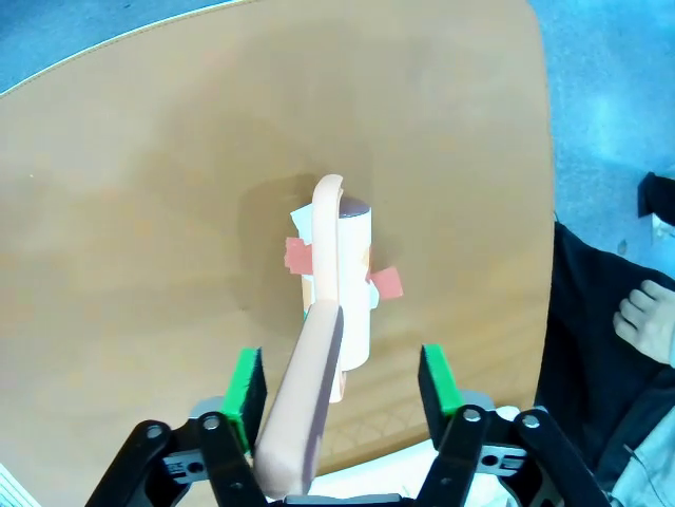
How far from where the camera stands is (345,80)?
0.708ft

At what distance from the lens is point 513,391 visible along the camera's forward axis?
0.346 metres

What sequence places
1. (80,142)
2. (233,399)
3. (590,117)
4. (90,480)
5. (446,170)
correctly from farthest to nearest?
(590,117) → (90,480) → (446,170) → (80,142) → (233,399)

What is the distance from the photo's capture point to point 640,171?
137.7 centimetres

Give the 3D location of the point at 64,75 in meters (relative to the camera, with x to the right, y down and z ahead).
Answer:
(-0.168, -0.113, 0.174)

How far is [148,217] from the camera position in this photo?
218mm

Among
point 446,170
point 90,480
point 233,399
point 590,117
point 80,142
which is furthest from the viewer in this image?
point 590,117

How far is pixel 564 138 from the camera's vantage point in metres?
1.229

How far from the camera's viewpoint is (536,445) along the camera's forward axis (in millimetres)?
80

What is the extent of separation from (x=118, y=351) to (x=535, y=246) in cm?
33.8

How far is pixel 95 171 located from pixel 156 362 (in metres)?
0.141

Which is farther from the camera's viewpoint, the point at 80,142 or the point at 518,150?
the point at 518,150

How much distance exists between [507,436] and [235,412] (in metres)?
0.075

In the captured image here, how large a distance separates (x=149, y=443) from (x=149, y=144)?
0.588 feet

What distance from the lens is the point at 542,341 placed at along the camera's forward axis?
13.14 inches

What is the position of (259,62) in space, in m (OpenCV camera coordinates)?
(-0.045, -0.115, 0.202)

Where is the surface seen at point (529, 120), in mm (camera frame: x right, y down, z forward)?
(147, -105, 252)

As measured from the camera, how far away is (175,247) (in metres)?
0.228

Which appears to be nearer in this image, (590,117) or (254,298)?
(254,298)

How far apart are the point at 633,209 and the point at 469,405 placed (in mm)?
1951

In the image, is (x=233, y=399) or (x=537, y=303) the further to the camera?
(x=537, y=303)

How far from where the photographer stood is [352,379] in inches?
11.51

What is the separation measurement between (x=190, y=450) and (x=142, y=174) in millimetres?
178
